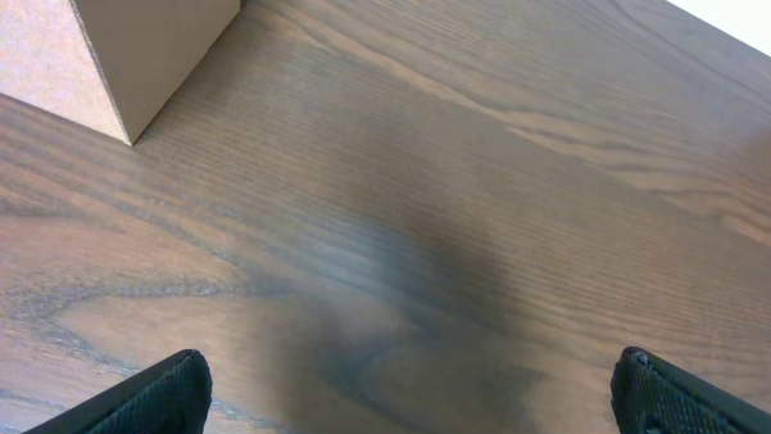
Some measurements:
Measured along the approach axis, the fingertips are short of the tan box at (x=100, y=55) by 12 cm.
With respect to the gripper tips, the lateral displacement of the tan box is 13 cm to the left.
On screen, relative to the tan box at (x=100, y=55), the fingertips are lower.
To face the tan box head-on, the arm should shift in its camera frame up.
